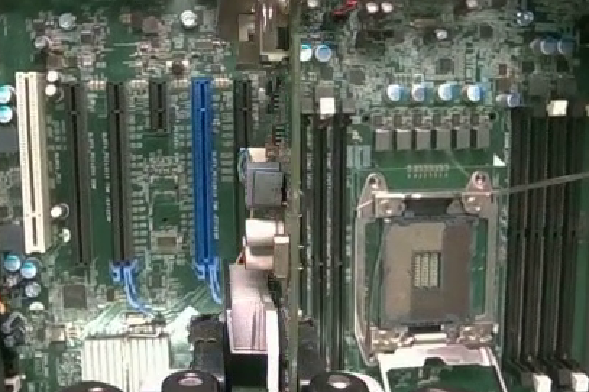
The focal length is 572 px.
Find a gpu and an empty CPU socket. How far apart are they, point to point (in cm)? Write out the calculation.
Gpu: pixel (254, 311), depth ≈ 13.3 cm
Empty CPU socket: pixel (424, 259), depth ≈ 29.5 cm
Offset across the image ≈ 9.9 cm
Depth offset = 29.5 − 13.3 = 16.2 cm
Straight-line distance = √(offset across the image² + depth offset²) = √(9.9² + 16.2²) = 19.0 cm
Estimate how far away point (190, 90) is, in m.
0.28
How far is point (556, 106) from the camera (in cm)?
27.1
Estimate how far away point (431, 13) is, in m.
0.28
